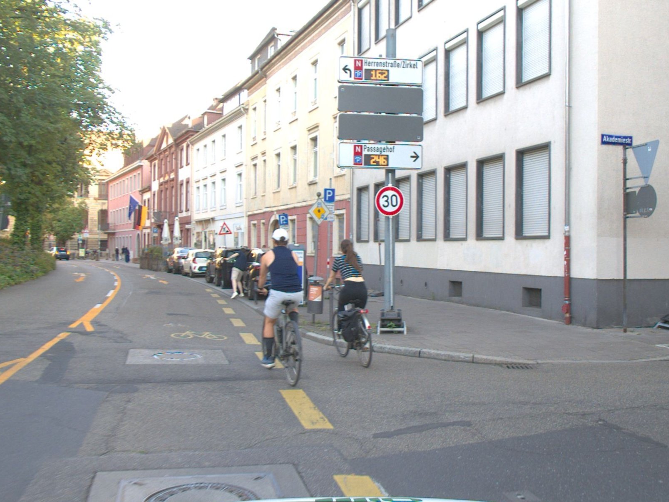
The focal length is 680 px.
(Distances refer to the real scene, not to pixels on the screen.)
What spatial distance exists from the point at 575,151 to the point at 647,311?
3.45m

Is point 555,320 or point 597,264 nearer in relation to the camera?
point 597,264

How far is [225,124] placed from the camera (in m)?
48.6

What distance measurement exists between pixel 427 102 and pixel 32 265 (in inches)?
672

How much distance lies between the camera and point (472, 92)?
18.3 metres

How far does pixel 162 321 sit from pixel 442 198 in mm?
9400

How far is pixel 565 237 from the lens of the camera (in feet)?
48.0

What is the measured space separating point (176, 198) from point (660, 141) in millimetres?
54562

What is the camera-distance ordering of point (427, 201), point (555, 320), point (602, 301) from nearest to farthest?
point (602, 301) < point (555, 320) < point (427, 201)

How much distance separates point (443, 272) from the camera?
19.9 meters

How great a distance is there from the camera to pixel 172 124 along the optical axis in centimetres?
6631

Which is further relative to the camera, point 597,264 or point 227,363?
point 597,264

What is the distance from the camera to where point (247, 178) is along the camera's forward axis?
43.8 metres

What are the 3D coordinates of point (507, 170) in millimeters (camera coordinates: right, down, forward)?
(4266, -1900, 16623)

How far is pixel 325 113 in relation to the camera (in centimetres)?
3028

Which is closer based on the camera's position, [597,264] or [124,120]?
[597,264]

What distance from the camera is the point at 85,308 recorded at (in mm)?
16231

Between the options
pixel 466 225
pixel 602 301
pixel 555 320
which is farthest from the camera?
pixel 466 225

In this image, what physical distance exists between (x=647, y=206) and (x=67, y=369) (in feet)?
34.4

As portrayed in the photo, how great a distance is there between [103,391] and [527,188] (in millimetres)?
11800

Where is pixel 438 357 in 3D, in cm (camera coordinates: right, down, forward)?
(166, 162, 1081)

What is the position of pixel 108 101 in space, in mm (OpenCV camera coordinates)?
(-8829, -5560, 26360)

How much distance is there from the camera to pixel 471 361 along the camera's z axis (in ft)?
34.2
